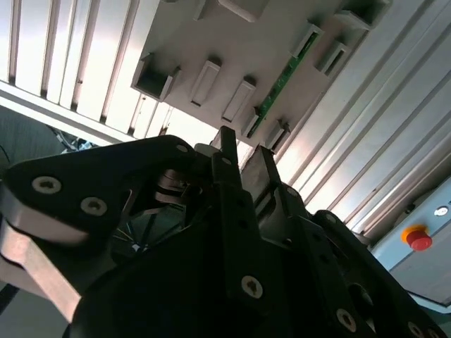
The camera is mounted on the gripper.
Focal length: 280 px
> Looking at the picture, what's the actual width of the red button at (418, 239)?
About 3.0 cm.
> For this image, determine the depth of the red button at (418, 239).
About 38.4 cm.
